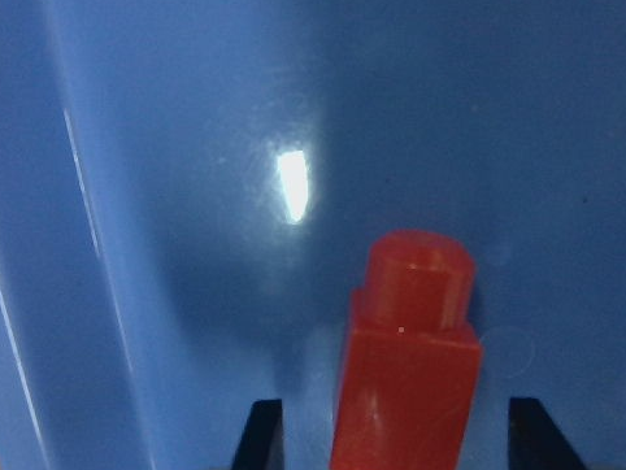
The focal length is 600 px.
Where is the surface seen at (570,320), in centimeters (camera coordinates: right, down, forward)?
(7.4, 2.4, 16.9)

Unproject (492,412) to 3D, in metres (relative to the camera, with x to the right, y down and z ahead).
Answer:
(0.053, 0.053, 0.178)

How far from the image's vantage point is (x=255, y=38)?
155mm

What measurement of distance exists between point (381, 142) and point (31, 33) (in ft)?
0.303

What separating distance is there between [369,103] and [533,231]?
5.7cm

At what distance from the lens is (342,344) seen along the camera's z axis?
0.540 ft

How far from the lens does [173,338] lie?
0.177 meters

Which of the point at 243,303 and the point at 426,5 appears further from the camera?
the point at 243,303

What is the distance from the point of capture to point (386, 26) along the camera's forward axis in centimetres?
15.2

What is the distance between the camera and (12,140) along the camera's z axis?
0.489 feet

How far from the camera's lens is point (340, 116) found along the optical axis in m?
0.159

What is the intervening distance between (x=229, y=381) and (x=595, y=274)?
0.109m

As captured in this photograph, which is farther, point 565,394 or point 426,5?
point 565,394

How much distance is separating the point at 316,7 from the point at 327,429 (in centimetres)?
12.0

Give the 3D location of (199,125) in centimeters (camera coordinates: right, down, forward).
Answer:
(-3.0, -2.9, 16.1)

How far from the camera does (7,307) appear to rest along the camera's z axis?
0.486 ft

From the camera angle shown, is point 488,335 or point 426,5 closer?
point 426,5

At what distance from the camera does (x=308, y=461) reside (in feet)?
0.609

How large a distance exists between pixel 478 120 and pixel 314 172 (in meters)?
0.046

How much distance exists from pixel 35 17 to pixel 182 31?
36mm

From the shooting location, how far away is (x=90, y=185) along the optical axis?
16.6 centimetres
